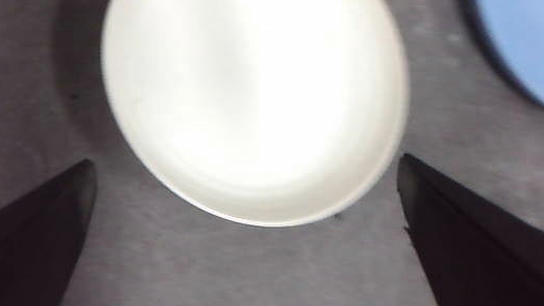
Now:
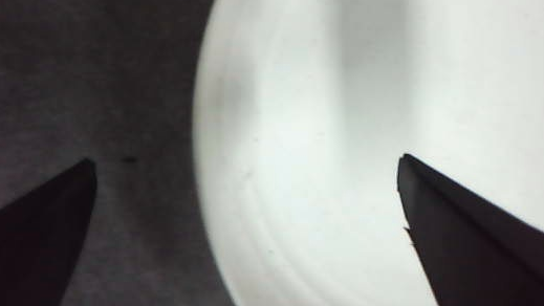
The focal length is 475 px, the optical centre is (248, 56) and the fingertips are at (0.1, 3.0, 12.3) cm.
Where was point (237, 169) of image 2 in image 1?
[131, 94]
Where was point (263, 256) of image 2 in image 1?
[151, 139]
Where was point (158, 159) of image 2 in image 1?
[89, 95]
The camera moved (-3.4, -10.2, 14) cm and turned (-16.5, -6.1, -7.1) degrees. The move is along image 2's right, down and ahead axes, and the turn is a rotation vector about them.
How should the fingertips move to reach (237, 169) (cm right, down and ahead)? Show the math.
In image 1: (131, 94)
Lens distortion: small
Corrected for the turn = (131, 94) rotated by (16.5, 6.1, 7.1) degrees = (186, -55)
Disparity in y = -55 - 169 = -224 px
Pixels from centre = -55 - 56 = -111 px
Depth = (focal length * move down - pixels from centre * move ahead) / disparity = (475 * (-10.2) - (-111) * 14) / (-224) = (-4845 - (-1554)) / (-224) = -3291 / (-224) = 14.7 cm
Right of the camera = (x - centre x) * depth / focal length = (237 - 248) * 14.7 / 475 = -0.3 cm
Down from the camera = (y - centre y) * depth / focal length = (169 - 56) * 14.7 / 475 = 3.5 cm
From the fingertips = (right, down, depth) - fingertips = (-0.3, 3.5, 14.7) - (0.1, 3.0, 12.3) = (-0.4, 0.5, 2.4) cm
If I closed now, would that point be between the fingertips? no
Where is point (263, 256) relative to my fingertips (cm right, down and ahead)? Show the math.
In image 1: (151, 139)
Lens distortion: small
Corrected for the turn = (151, 139) rotated by (16.5, 6.1, 7.1) degrees = (202, -8)
Disparity in y = -8 - 256 = -264 px
Pixels from centre = -8 - 56 = -64 px
Depth = (focal length * move down - pixels from centre * move ahead) / disparity = (475 * (-10.2) - (-64) * 14) / (-264) = (-4845 - (-896)) / (-264) = -3949 / (-264) = 15.0 cm
Right of the camera = (x - centre x) * depth / focal length = (263 - 248) * 15.0 / 475 = 0.5 cm
Down from the camera = (y - centre y) * depth / focal length = (256 - 56) * 15.0 / 475 = 6.3 cm
From the fingertips = (right, down, depth) - fingertips = (0.5, 6.3, 15.0) - (0.1, 3.0, 12.3) = (0.4, 3.3, 2.7) cm
If I closed now, would that point be between the fingertips? no
